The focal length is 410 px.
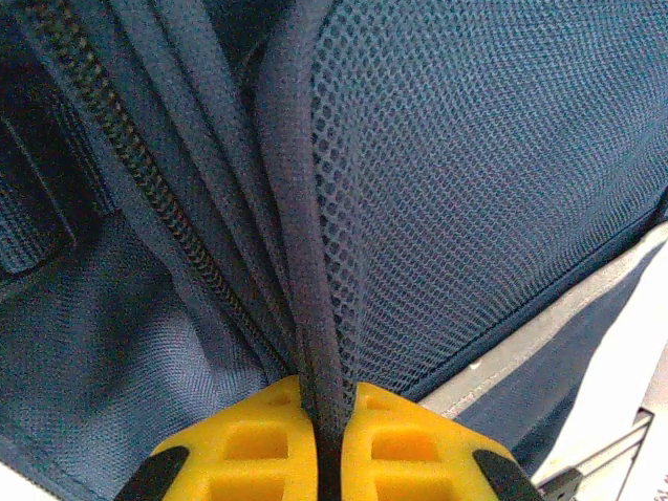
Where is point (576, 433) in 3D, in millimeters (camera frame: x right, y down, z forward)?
(249, 188, 423)

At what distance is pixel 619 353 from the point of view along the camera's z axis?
0.42 metres

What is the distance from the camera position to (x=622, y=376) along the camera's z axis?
0.45 metres

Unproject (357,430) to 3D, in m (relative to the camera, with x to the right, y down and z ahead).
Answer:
(0.004, 0.031, 0.070)

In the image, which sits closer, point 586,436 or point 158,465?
point 158,465

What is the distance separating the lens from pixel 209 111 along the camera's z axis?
0.219 ft

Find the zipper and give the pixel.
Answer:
(134, 177)

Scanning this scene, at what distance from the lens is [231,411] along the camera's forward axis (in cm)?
7.5

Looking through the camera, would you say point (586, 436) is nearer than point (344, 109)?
No

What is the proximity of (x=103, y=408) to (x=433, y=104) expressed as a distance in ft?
0.39

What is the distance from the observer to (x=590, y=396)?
1.361 ft

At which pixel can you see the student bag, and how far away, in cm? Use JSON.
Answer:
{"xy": [313, 261], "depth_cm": 7.0}

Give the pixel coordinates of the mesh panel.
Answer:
(480,177)

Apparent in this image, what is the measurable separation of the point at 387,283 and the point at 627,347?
1.479 ft

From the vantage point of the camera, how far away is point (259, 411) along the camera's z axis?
0.08m

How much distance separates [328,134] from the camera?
0.215 ft

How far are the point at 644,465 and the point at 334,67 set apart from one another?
0.76 metres

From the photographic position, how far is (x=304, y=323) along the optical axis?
0.240 feet

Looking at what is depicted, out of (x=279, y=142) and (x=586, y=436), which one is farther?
(x=586, y=436)
